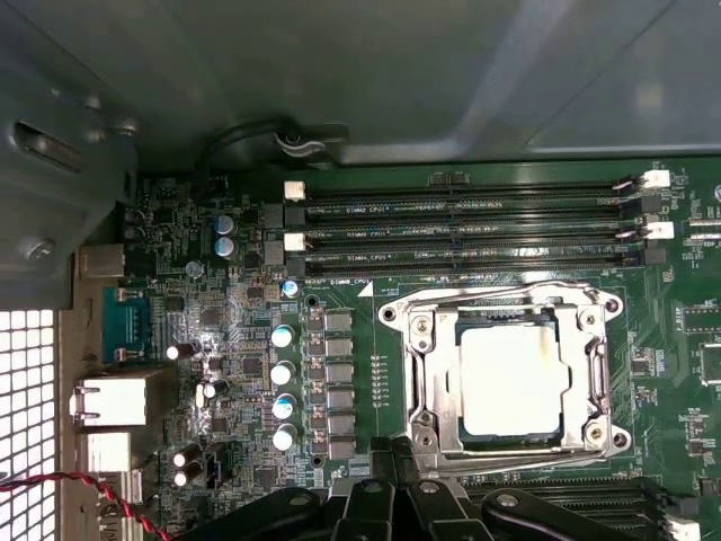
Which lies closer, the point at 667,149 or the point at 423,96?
the point at 423,96

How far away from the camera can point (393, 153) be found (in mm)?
186

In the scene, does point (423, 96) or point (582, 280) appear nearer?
point (423, 96)

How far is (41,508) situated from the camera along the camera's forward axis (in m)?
0.142

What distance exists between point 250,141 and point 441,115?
0.229 ft

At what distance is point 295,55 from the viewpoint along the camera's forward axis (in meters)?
0.114

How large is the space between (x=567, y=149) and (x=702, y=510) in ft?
0.524

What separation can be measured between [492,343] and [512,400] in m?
0.024

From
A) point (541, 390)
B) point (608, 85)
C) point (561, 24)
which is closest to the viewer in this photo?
point (561, 24)

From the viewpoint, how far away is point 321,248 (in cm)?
18.6

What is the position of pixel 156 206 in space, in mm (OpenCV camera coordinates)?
(-87, -30, 191)

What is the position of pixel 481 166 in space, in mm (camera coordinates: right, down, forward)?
(52, -47, 190)

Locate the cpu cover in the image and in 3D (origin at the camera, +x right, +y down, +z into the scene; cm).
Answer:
(501, 308), at (5.9, 1.3, 18.4)

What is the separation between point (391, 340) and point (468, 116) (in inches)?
3.62

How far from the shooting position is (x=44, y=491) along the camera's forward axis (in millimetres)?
144

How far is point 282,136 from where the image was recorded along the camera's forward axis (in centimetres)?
16.7

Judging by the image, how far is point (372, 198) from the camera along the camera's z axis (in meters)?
0.189

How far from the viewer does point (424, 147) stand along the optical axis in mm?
180
